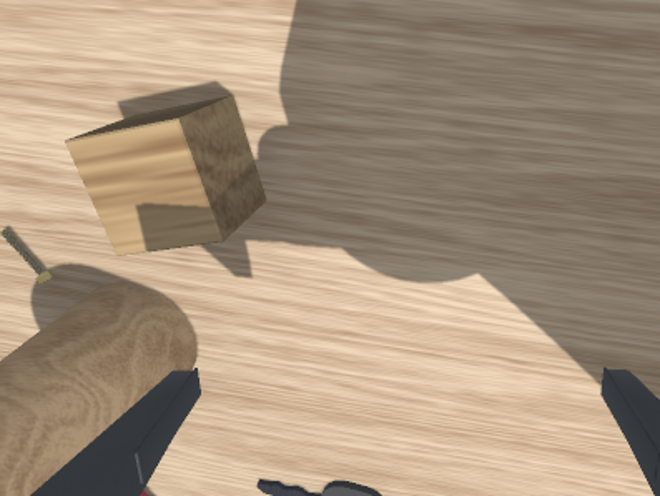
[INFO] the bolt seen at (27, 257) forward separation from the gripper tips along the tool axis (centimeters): 6.1
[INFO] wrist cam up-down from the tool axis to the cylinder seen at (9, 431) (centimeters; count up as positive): -1.0
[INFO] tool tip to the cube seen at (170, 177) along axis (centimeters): 1.6
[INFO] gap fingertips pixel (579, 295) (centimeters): 6.7
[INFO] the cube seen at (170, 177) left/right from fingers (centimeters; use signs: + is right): -5.7
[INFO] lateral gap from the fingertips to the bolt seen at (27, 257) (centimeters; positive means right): -12.9
